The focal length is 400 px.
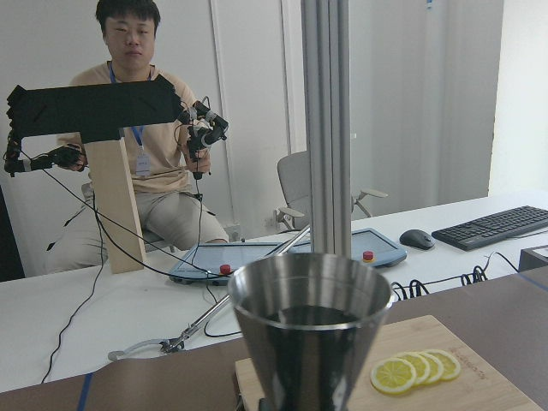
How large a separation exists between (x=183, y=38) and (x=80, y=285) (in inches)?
65.31

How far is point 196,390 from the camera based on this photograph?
22.04 inches

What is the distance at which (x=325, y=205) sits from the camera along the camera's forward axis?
2.001 feet

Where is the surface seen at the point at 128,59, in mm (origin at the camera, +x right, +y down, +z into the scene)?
(-548, -555, 1488)

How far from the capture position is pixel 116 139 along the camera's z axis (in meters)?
1.098

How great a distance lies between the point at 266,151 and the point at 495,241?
1658 mm

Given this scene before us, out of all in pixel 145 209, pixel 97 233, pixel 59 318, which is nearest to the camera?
pixel 59 318

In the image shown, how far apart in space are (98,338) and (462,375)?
736 millimetres

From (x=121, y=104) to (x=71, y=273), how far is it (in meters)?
0.546

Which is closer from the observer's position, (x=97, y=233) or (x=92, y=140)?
(x=92, y=140)

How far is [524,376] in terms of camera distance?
534 mm

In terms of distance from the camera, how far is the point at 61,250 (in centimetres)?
131.5

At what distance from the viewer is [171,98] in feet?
3.629

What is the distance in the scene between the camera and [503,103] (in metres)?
2.148

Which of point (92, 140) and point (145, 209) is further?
point (145, 209)

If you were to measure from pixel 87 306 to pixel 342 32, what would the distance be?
89.5 centimetres

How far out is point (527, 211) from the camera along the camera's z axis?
1352 mm

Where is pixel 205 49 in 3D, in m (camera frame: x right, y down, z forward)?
(-0.402, -0.930, 2.336)

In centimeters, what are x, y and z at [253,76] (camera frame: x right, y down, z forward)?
(-12.7, -80.8, 245.5)

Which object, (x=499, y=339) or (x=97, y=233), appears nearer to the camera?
(x=499, y=339)

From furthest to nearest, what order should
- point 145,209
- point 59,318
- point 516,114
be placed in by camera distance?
1. point 516,114
2. point 145,209
3. point 59,318

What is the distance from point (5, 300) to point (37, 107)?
0.534m

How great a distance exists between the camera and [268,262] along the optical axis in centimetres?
22.7
